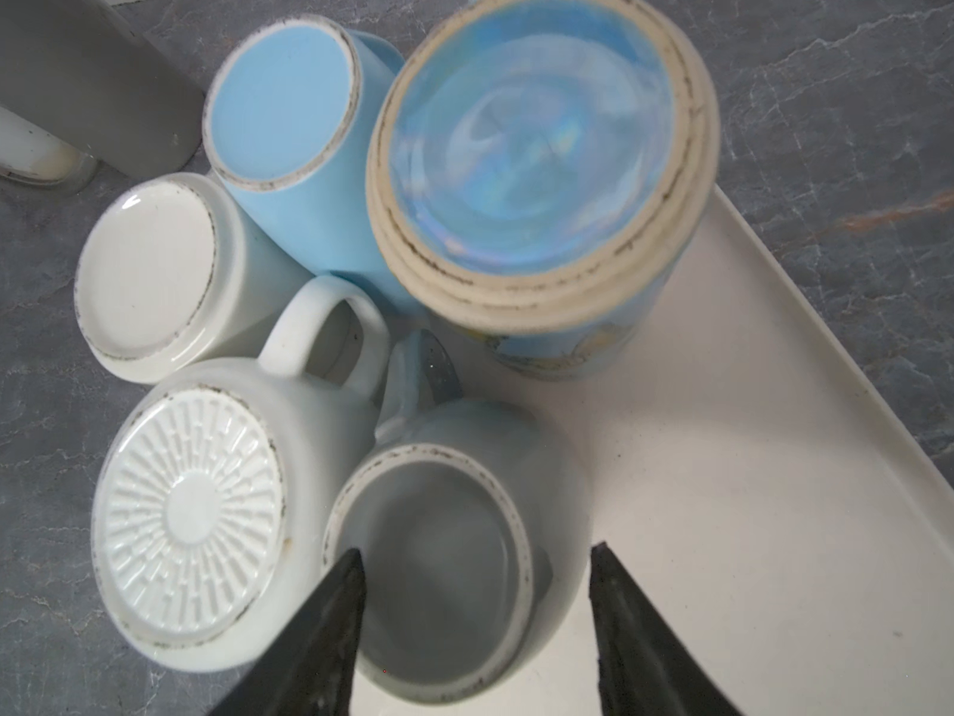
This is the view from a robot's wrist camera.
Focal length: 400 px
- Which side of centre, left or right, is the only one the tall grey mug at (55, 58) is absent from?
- right
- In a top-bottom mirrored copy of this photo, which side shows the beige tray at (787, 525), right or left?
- right
